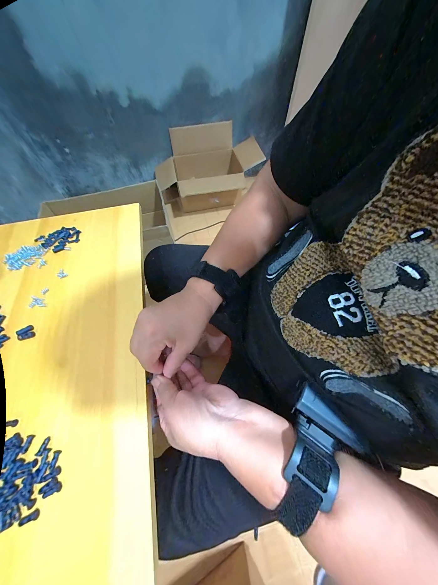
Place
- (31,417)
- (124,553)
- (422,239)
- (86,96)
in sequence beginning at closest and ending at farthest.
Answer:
(422,239) → (31,417) → (124,553) → (86,96)

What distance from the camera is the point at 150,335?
0.199m

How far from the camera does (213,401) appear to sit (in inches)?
7.76

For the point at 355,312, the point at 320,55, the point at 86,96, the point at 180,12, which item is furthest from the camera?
the point at 320,55

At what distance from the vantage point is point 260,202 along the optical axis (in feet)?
0.815

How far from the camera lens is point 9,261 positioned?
337 millimetres

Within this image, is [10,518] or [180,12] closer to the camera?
[10,518]

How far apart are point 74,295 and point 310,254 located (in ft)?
1.138

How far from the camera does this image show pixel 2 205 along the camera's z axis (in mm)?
733

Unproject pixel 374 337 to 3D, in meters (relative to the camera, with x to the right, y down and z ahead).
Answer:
(0.126, 0.036, 0.155)

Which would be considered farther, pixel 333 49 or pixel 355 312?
pixel 333 49

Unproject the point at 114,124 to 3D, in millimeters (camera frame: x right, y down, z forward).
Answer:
(-466, -750, 853)

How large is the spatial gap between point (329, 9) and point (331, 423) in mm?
1346

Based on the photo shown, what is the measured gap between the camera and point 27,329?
10.76 inches

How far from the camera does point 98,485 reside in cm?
32.0

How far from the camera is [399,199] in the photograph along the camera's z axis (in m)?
0.122

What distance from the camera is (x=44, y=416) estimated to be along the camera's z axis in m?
0.227

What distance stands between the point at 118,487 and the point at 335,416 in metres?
0.372

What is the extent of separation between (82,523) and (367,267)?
19.42 inches

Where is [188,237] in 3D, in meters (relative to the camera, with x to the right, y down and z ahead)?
(-0.167, -0.300, 1.038)

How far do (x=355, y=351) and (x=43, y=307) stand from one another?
16.01 inches

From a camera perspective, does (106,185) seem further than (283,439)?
Yes

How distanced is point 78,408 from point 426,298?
13.32 inches
